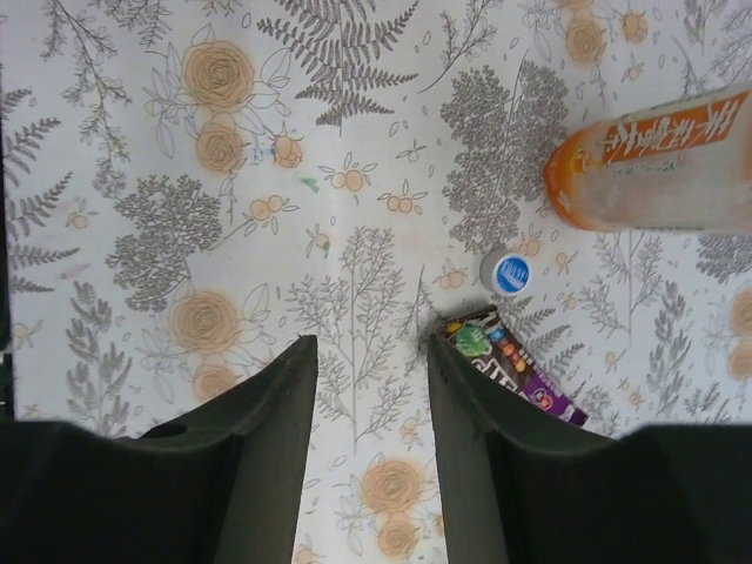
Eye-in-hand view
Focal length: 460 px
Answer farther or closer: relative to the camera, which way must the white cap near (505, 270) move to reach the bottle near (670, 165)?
closer
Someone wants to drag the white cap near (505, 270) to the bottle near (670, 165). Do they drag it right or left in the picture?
right
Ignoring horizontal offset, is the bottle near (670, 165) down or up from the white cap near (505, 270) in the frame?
up
